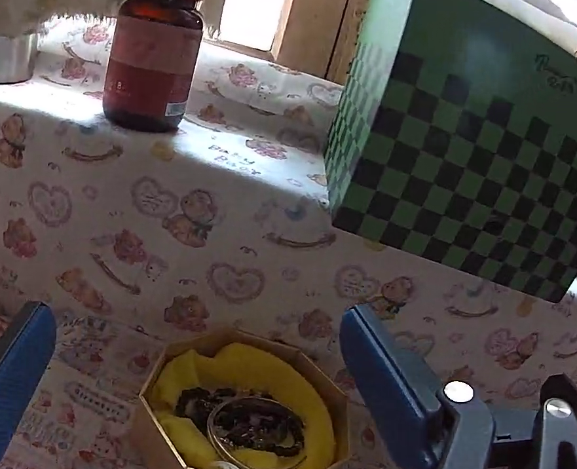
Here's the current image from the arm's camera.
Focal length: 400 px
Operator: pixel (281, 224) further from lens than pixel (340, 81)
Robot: no
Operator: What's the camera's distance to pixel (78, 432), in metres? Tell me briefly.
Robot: The range from the camera to pixel (78, 432) is 0.187 m.
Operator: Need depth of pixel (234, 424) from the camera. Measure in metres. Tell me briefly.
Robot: Measured from the camera, pixel (234, 424) is 0.210 m away.
